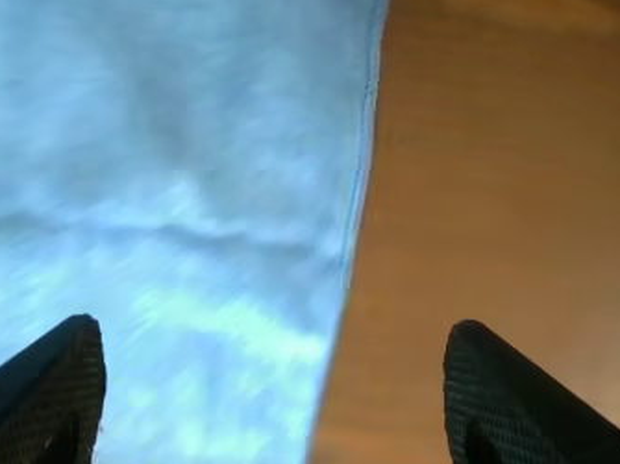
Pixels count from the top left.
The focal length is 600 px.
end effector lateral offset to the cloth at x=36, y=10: 84 millimetres to the left
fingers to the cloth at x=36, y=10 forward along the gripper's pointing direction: 140 millimetres
